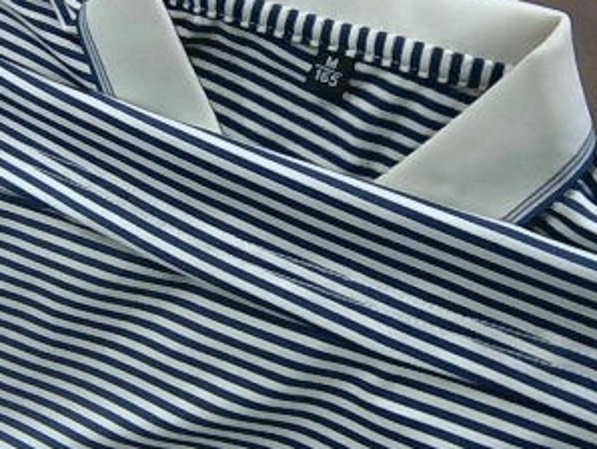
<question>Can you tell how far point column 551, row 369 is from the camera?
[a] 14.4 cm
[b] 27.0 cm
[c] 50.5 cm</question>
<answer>[b]</answer>
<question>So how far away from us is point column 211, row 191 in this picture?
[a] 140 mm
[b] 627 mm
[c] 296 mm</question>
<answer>[c]</answer>
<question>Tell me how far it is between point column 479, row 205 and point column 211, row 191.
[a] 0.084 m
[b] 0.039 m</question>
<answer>[a]</answer>
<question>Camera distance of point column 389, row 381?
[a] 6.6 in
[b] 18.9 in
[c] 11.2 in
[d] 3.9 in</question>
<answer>[c]</answer>
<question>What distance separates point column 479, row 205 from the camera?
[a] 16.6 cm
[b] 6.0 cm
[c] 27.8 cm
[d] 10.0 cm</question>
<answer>[c]</answer>
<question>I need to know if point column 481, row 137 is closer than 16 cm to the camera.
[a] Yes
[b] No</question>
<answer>[b]</answer>
